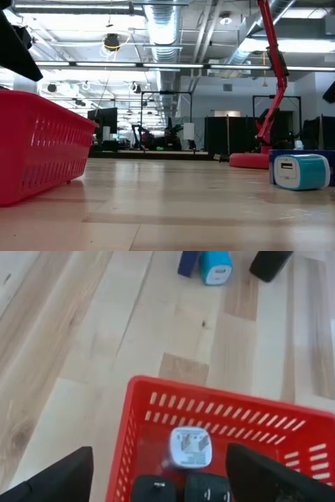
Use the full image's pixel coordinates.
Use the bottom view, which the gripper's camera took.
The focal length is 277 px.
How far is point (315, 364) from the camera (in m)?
0.286
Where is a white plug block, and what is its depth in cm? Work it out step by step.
Location: (189, 448)
Endpoints: (168, 447), (211, 447)
Size in the image = 211 − 168 = 43 px
True size ≈ 3.1 cm
Depth = focal length × true size ÷ size in the image = 277 × 3.1 ÷ 43 = 20.0 cm
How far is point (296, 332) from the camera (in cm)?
30.3
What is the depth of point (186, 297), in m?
0.308
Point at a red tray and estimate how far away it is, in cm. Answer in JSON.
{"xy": [306, 435], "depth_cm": 20.8}
